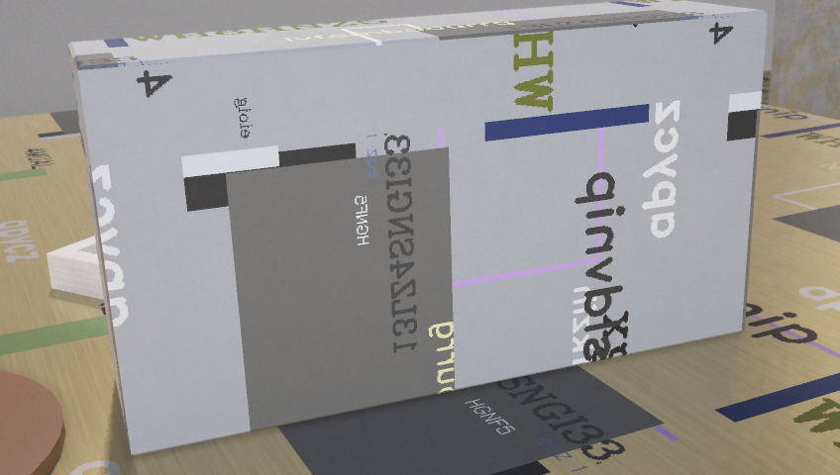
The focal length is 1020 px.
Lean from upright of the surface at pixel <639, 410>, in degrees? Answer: 90
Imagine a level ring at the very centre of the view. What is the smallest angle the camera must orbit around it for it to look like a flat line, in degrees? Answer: 18
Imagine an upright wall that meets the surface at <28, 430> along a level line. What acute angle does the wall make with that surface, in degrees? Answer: 90
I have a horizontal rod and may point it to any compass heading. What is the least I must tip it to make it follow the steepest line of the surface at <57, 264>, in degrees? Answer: 90
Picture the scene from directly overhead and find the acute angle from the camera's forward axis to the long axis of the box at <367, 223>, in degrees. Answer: 70
